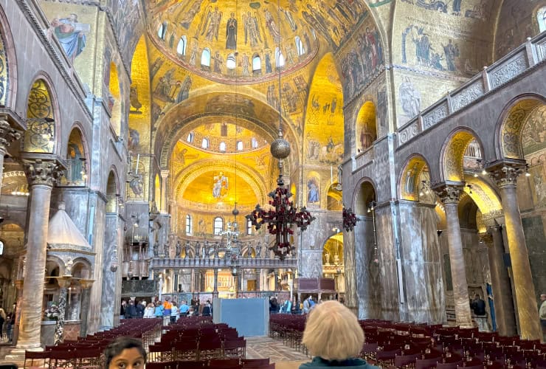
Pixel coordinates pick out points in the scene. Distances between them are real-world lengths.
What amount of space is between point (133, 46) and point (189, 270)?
19.9 metres

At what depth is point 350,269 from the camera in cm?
1752

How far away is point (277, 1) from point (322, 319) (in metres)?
23.4

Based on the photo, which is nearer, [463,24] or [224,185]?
[463,24]

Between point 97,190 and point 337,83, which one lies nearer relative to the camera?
point 97,190

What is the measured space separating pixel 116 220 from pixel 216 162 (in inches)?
849

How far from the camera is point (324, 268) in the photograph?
30.4 m

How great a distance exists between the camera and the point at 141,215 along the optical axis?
76.7 feet

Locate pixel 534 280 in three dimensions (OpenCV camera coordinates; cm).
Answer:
(867, 319, 1404)

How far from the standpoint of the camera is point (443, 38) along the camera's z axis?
1694cm

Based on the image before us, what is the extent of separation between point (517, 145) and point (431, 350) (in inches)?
267

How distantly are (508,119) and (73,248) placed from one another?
439 inches

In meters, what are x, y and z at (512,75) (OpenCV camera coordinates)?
(5.93, -2.70, 10.49)

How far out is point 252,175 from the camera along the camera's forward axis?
3684 cm

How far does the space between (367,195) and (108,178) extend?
410 inches

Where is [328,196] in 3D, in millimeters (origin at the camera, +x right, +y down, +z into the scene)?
(3925, 858, 29844)

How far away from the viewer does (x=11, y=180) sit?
16.4 m

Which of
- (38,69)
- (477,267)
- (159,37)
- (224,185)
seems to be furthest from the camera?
(224,185)

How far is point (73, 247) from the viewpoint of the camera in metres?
10.2

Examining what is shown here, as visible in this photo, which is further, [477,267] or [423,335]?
[477,267]

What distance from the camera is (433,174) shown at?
1317 cm

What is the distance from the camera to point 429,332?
9.55 m

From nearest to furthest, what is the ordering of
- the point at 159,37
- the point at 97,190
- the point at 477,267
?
the point at 97,190 → the point at 477,267 → the point at 159,37
